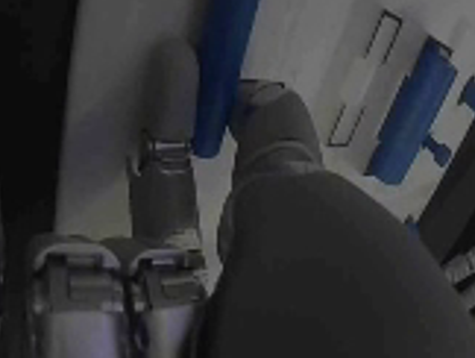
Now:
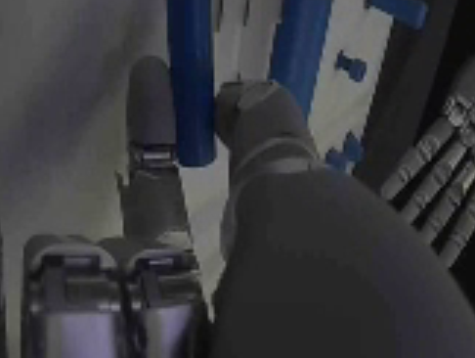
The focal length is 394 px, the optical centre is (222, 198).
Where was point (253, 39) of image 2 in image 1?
[382, 82]
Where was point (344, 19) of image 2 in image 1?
[442, 103]
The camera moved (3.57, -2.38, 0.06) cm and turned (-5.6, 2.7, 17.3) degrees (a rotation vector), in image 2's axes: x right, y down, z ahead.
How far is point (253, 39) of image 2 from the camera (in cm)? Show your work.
Same point in image 1: (382, 82)
Lens distortion: too large to triangulate
Depth ~ 17.3 cm
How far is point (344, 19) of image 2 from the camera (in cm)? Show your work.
Same point in image 1: (442, 103)
Lens distortion: too large to triangulate
Depth ~ 25.0 cm
